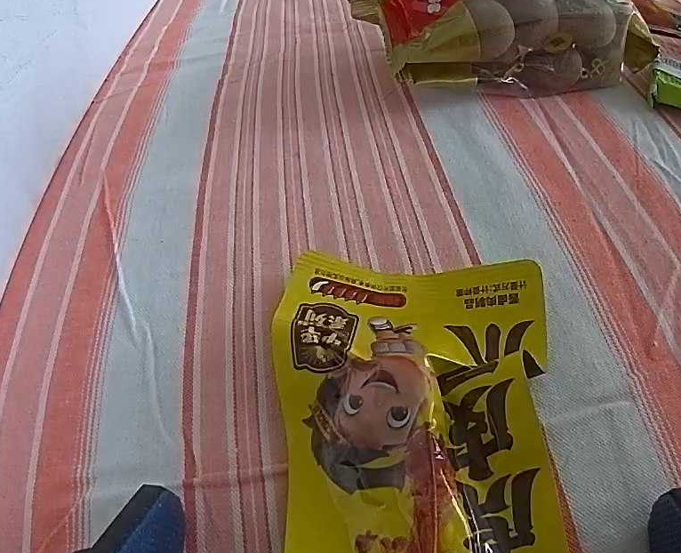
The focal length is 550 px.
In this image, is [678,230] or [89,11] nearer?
[678,230]

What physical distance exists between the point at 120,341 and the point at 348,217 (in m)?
0.078

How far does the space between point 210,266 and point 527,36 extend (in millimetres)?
145

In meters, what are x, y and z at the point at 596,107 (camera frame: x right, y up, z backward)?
(0.105, 0.074, -0.206)

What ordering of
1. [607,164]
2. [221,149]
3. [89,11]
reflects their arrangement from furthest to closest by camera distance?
[89,11]
[221,149]
[607,164]

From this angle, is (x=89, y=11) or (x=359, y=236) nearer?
(x=359, y=236)

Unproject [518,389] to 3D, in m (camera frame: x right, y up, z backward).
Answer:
(0.040, -0.025, -0.118)

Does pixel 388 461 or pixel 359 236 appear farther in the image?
pixel 359 236

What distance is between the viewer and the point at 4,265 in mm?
168

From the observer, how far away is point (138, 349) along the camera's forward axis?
14.3 cm

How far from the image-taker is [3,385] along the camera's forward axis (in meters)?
0.140

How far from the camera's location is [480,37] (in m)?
0.187

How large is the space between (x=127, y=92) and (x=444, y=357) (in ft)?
0.709

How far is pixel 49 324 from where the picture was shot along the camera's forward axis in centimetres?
15.4

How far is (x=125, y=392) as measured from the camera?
13.4 centimetres

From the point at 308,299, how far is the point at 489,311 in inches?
1.80

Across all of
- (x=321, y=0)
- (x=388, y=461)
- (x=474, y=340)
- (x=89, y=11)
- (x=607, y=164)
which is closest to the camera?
(x=388, y=461)

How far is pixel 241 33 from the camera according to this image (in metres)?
0.284

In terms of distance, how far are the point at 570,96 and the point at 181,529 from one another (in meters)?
0.216

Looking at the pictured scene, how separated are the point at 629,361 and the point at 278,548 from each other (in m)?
0.096

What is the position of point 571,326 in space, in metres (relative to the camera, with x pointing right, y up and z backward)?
(0.060, -0.012, -0.133)

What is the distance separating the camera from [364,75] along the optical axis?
233mm

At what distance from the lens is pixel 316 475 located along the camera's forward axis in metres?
0.108
